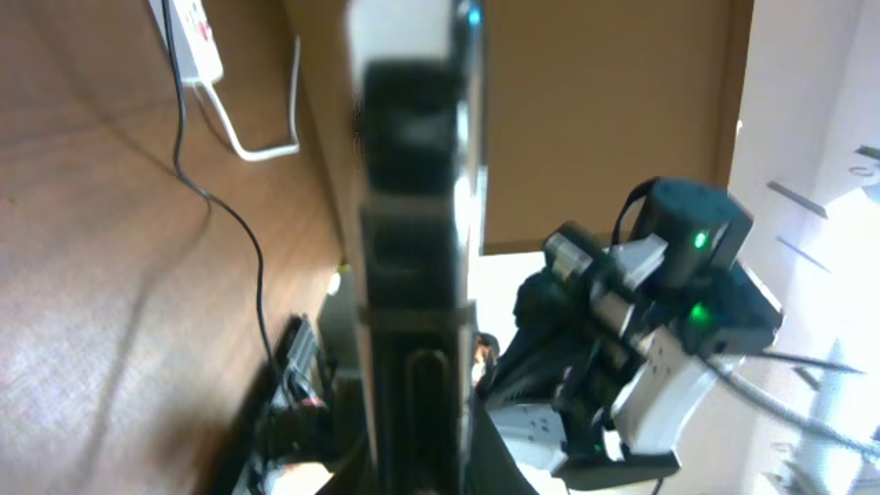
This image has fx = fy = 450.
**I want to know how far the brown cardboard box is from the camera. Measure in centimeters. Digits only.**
82.1

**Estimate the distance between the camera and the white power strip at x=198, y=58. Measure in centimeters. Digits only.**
44.8

